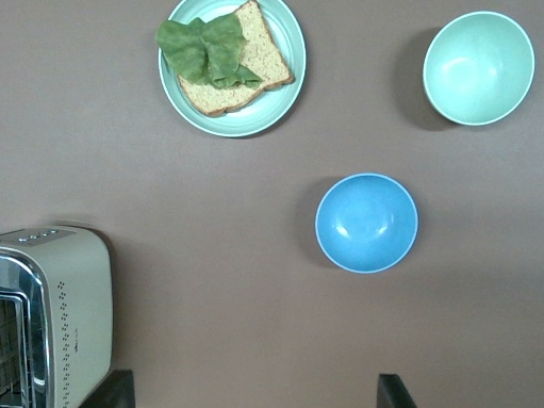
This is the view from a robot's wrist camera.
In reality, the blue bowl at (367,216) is 13.7 cm wide.
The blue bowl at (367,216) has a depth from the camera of 59.8 cm.
